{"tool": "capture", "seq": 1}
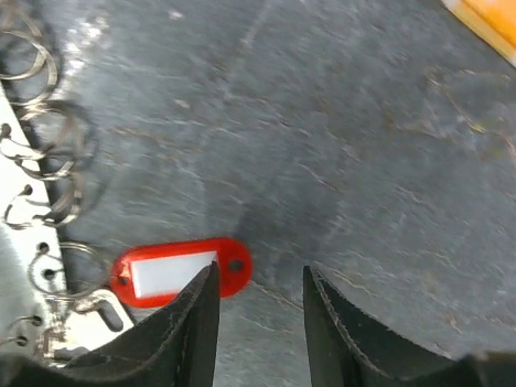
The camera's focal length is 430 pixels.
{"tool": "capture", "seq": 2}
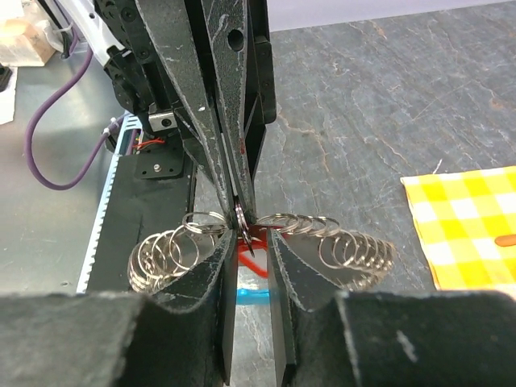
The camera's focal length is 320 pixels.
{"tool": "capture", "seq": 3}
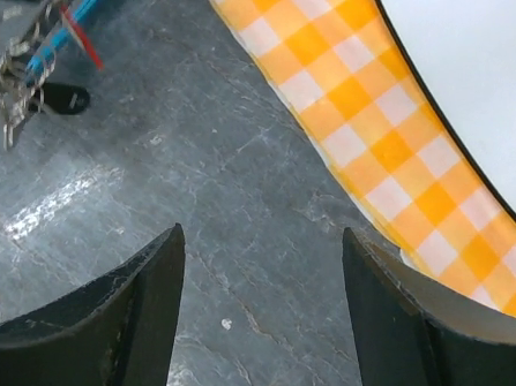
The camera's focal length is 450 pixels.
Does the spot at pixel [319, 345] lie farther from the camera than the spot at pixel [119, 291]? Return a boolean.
True
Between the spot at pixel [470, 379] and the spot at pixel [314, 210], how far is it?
268 millimetres.
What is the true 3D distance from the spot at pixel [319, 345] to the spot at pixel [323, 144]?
141 millimetres.
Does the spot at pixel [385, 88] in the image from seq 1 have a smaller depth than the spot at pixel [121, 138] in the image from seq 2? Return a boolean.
True
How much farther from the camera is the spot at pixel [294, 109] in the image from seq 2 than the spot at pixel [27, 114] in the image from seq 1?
359 millimetres.
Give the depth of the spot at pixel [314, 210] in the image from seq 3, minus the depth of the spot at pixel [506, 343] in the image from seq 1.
153 millimetres.
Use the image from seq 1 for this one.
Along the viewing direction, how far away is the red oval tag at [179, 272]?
148 millimetres.
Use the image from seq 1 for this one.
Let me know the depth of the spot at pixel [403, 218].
155 millimetres.
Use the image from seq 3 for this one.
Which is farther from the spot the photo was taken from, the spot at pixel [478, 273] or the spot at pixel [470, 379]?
The spot at pixel [478, 273].
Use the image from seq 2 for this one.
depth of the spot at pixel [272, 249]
125 millimetres.
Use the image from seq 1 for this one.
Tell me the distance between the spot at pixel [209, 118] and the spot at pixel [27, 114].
55 millimetres.
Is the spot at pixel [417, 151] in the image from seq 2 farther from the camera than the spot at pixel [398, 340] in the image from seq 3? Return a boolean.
True
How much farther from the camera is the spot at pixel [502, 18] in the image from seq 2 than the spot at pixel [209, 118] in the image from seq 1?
413 millimetres.
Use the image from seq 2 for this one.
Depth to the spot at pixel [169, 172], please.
441 millimetres.
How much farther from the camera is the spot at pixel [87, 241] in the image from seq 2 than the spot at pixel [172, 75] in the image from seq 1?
272 millimetres.
